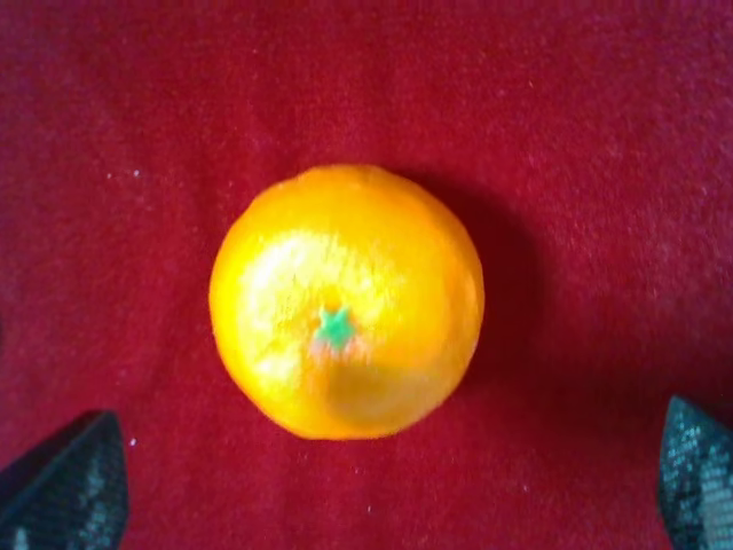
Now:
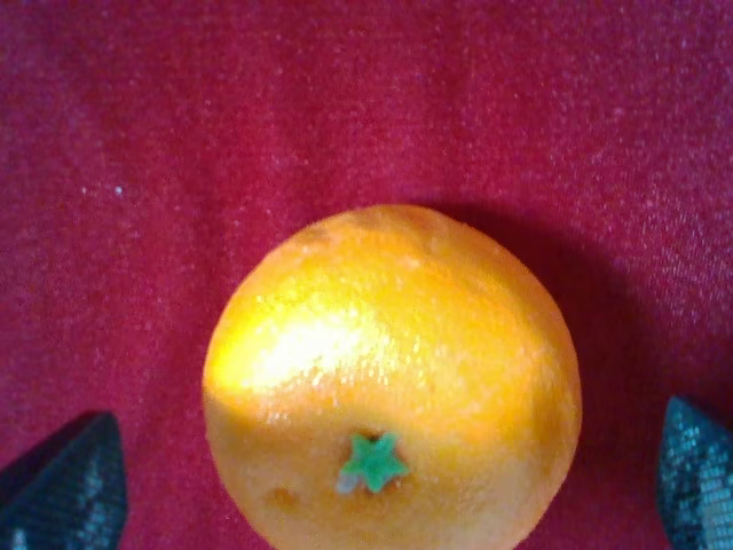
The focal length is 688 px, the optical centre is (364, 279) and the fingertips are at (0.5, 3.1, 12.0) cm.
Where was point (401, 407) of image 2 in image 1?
[351, 284]
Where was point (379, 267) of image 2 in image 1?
[333, 190]
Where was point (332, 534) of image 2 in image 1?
[308, 387]
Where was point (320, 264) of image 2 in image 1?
[291, 192]
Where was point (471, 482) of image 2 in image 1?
[402, 336]
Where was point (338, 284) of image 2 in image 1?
[305, 203]
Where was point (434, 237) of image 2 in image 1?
[371, 173]
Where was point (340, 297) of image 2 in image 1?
[307, 211]
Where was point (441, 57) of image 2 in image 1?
[373, 60]
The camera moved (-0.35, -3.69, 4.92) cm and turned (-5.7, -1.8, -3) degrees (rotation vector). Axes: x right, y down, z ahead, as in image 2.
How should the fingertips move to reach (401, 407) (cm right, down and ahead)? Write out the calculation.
Match in image 1: (351, 284)
Lens distortion: small
With the camera's turn undone = (351, 284) rotated by (5.7, 1.8, 3) degrees = (374, 215)
Parallax in y = 215 - 407 = -192 px
Pixels from centre = 215 - 279 = -64 px
Depth = (focal length · move down - pixels from centre · move ahead) / parallax = (688 · (-3.69) - (-64) · 4.92) / (-192) = (-2538.72 - (-314.88)) / (-192) = -2223.84 / (-192) = 11.6 cm
Right of the camera = (x - centre x) · depth / focal length = (401 - 364) · 11.6 / 688 = 0.6 cm
Down from the camera = (y - centre y) · depth / focal length = (407 - 279) · 11.6 / 688 = 2.2 cm
Offset = (right, down, depth) - fingertips = (0.6, 2.2, 11.6) - (0.5, 3.1, 12.0) = (0.1, -0.9, -0.4) cm
Would the fingertips close on that exact spot? yes
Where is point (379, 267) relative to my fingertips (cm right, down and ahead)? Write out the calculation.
Match in image 1: (333, 190)
Lens distortion: small
With the camera's turn undone = (333, 190) rotated by (5.7, 1.8, 3) degrees = (361, 118)
Parallax in y = 118 - 267 = -149 px
Pixels from centre = 118 - 279 = -161 px
Depth = (focal length · move down - pixels from centre · move ahead) / parallax = (688 · (-3.69) - (-161) · 4.92) / (-149) = (-2538.72 - (-792.12)) / (-149) = -1746.6 / (-149) = 11.7 cm
Right of the camera = (x - centre x) · depth / focal length = (379 - 364) · 11.7 / 688 = 0.3 cm
Down from the camera = (y - centre y) · depth / focal length = (267 - 279) · 11.7 / 688 = -0.2 cm
Offset = (right, down, depth) - fingertips = (0.3, -0.2, 11.7) - (0.5, 3.1, 12.0) = (-0.2, -3.3, -0.3) cm
Would the fingertips close on that exact spot? no
